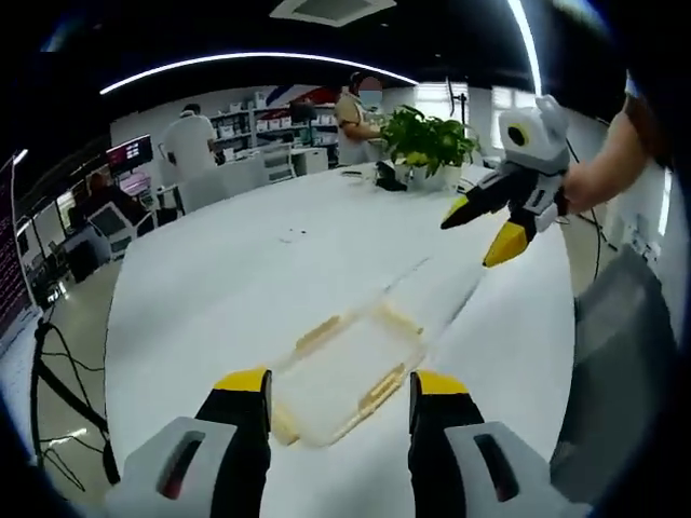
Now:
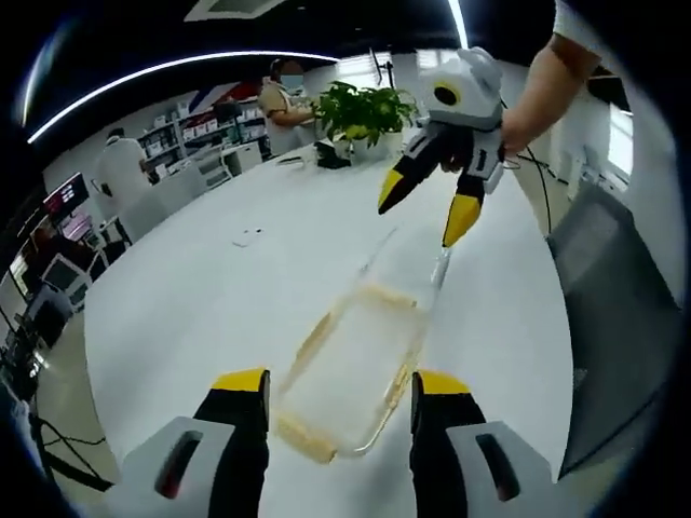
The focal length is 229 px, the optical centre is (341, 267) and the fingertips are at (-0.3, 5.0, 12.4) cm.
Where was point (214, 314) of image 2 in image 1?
[241, 296]
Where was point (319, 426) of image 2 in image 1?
[294, 411]
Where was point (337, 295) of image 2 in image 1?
[350, 306]
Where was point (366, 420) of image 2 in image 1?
[337, 418]
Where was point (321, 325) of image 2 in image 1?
[327, 324]
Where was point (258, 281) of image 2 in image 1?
[290, 276]
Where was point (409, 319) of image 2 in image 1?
[411, 343]
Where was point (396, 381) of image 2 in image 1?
[373, 392]
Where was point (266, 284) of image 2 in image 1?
[295, 280]
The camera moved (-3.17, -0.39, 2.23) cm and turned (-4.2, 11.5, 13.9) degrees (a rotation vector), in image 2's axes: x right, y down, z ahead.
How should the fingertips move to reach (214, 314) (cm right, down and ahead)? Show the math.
Match in image 1: (241, 296)
Lens distortion: too large to triangulate
Depth ≈ 29.7 cm
Right of the camera ≈ -18.9 cm
Down from the camera ≈ 7.0 cm
From the fingertips = (right, down, depth) − fingertips = (-18.9, 7.0, 29.7) − (-0.3, 5.0, 12.4) = (-18.6, 2.0, 17.3) cm
Between the fingers? no
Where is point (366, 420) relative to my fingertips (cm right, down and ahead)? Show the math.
Match in image 1: (337, 418)
Lens distortion: noticeable, but triangulation still works here
With the camera's turn undone = (337, 418) rotated by (4.2, -11.5, -13.9) degrees = (325, 398)
Shift in x = 325 − 366 = -41 px
Pixels from centre = 325 − 341 = -16 px
Depth = (focal length × move right − pixels from centre × move ahead) ÷ shift = (229 × (-3.17) − (-16) × 2.23) ÷ (-41) = (-725.93 − (-35.68)) ÷ (-41) = -690.25 ÷ (-41) = 16.8 cm
Right of the camera ≈ 2.2 cm
Down from the camera ≈ 13.5 cm
From the fingertips = (right, down, depth) − fingertips = (2.2, 13.5, 16.8) − (-0.3, 5.0, 12.4) = (2.5, 8.5, 4.4) cm
Between the fingers? no
